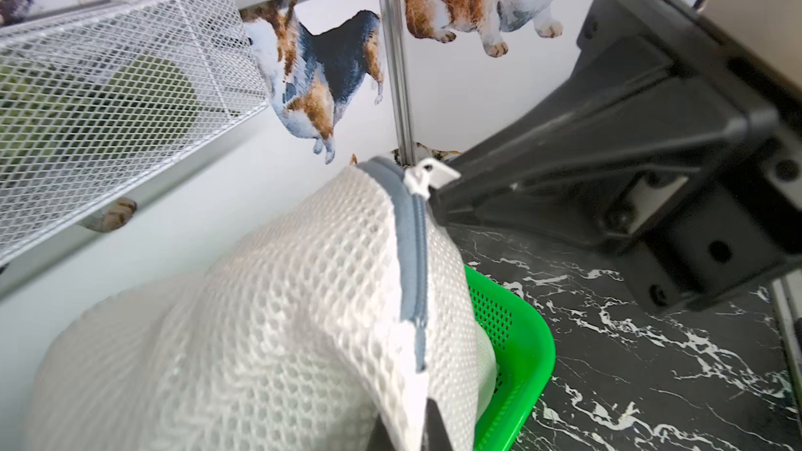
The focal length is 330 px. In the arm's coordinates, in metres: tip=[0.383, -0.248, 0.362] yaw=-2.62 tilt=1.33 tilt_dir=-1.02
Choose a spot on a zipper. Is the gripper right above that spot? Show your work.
Zipper: pixel (413, 259)
Where the gripper would land: (411, 416)
Offset right in the picture ≈ 0.003 m
Offset up in the picture ≈ 0.026 m
Picture right, in the arm's axes = (cos(yaw), sin(yaw)) = (cos(-2.62), sin(-2.62)) = (-0.867, -0.498)
Picture up, in the arm's axes = (-sin(yaw), cos(yaw)) = (0.498, -0.867)
Move = offset right × picture right + offset up × picture up = 0.003 × (-0.867, -0.498) + 0.026 × (0.498, -0.867) = (0.010, -0.024) m
Goal = tip + move = (0.383, -0.248) + (0.010, -0.024) = (0.393, -0.272) m
Distance to move = √(0.010² + (-0.024)²) = 0.026 m
Lined up (within 0.02 m)? 0.026 ≥ 0.02, so no
